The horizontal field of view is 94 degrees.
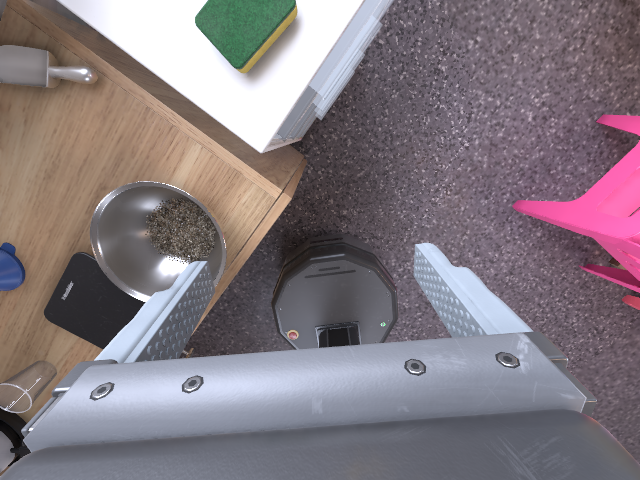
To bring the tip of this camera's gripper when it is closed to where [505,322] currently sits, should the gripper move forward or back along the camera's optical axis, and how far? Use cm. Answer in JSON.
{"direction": "back", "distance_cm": 6.7}

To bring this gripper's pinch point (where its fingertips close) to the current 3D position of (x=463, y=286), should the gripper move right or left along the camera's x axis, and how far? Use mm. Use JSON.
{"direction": "right", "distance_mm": 60}

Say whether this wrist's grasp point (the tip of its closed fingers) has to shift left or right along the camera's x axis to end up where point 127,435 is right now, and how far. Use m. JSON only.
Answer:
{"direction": "left", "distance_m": 0.034}

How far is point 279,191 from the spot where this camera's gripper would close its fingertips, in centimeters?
34.1

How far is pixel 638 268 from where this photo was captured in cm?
91.9

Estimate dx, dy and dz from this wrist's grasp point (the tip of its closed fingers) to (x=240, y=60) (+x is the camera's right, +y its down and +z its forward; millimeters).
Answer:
(-83, -212, 161)

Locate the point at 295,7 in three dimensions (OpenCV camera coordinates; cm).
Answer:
(-2.6, -24.8, 31.6)

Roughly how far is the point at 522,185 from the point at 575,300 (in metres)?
0.69

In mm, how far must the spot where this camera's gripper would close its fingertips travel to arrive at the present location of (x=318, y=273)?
976

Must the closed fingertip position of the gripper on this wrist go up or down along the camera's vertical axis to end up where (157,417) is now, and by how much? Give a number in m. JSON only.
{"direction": "down", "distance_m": 0.020}

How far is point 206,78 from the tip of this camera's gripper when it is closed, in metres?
0.32

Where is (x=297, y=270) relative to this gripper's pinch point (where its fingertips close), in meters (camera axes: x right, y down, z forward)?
(-0.082, 0.101, 0.968)

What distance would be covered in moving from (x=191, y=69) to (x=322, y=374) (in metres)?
0.40

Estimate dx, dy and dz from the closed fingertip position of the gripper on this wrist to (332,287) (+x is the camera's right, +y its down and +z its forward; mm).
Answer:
(53, 169, 990)

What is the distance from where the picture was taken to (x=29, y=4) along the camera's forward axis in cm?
40.3

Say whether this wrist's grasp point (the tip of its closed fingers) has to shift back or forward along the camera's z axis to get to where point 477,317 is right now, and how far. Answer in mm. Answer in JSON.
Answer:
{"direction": "back", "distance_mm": 63}

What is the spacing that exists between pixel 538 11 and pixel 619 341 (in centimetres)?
164.5

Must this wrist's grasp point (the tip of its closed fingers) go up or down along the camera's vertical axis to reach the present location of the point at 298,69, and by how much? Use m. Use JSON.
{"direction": "up", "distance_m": 0.220}

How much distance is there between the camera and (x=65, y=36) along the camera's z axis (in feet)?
1.35

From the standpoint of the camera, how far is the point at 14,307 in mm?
556
